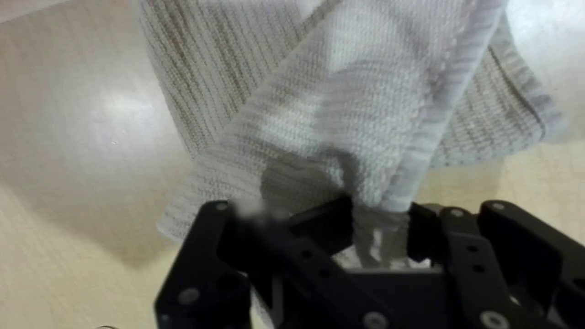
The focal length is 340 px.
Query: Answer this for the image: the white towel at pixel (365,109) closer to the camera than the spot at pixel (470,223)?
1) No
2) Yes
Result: 1) No
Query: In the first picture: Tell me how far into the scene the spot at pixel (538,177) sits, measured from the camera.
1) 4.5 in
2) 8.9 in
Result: 2) 8.9 in
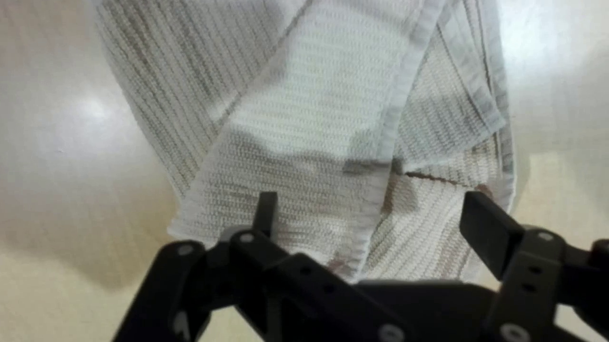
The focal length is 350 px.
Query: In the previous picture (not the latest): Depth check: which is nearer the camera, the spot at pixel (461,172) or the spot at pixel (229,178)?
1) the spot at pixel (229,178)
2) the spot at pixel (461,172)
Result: 1) the spot at pixel (229,178)
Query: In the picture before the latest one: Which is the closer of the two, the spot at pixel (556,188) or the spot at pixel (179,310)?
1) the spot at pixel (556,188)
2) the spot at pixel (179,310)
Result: 2) the spot at pixel (179,310)
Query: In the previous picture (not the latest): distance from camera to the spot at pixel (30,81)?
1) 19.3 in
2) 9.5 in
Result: 2) 9.5 in
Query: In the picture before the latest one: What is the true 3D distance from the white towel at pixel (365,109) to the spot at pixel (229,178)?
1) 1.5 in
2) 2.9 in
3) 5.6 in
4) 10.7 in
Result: 2) 2.9 in
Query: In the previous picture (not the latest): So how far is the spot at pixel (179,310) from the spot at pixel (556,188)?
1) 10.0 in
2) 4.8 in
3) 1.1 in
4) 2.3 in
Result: 1) 10.0 in
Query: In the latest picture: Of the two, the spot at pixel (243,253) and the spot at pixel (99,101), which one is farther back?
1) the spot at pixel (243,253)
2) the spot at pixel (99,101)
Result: 2) the spot at pixel (99,101)
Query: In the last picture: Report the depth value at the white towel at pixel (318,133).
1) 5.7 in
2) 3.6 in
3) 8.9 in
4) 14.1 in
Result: 3) 8.9 in
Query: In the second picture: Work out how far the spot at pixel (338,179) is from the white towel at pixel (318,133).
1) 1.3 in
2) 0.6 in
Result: 1) 1.3 in
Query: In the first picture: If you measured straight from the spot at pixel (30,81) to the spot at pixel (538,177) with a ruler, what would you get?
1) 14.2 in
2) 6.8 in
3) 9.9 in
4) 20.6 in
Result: 1) 14.2 in
